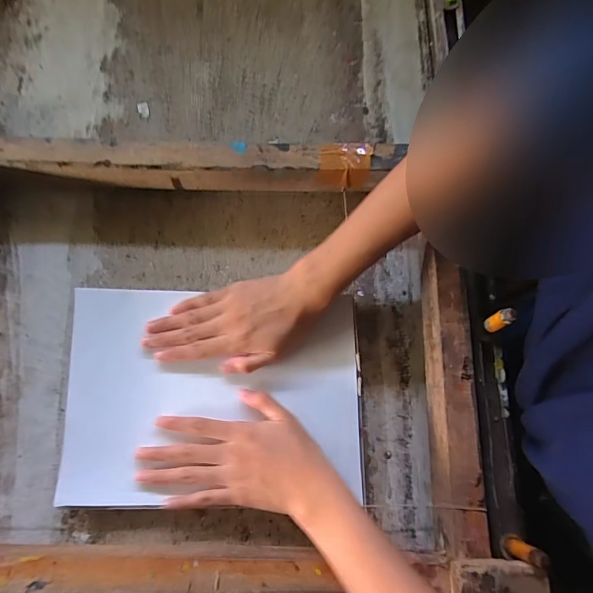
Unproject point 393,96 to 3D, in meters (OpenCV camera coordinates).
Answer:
(0.108, -0.221, 0.515)

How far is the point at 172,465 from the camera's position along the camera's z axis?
34.2 cm

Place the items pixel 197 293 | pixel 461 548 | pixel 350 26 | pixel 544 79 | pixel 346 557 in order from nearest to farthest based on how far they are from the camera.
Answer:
1. pixel 346 557
2. pixel 461 548
3. pixel 197 293
4. pixel 350 26
5. pixel 544 79

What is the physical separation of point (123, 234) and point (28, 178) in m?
0.109

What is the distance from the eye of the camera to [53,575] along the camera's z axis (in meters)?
0.278

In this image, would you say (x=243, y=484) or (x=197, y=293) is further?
(x=197, y=293)

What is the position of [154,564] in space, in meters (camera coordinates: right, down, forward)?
(-0.110, 0.208, 0.285)

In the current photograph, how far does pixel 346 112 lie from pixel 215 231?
0.674ft

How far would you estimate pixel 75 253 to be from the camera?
0.419 m

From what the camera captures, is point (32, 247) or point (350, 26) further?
point (350, 26)

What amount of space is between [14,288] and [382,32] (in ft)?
1.663

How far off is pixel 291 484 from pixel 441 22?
0.515 metres

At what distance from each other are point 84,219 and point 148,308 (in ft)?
0.409

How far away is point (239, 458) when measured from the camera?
0.336m

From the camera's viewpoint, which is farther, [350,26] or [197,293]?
[350,26]

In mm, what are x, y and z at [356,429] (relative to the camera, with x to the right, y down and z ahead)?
(55, 126, 372)

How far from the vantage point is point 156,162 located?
1.336ft

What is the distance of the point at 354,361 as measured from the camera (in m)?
0.390

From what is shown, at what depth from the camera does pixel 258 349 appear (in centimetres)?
36.9

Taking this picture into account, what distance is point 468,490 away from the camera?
1.067 feet

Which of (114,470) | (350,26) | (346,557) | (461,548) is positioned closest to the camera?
(346,557)

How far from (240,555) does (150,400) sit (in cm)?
16.0

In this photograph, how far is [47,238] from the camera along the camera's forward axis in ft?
1.386
